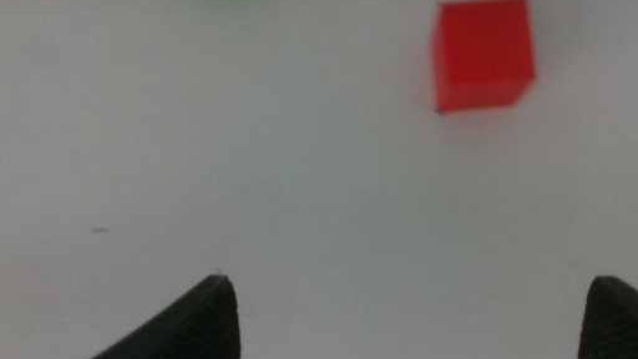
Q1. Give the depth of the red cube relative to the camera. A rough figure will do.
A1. 31cm.

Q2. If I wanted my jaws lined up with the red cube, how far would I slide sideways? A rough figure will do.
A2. 5cm right.

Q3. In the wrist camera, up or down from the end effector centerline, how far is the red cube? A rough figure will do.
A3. 2cm up.

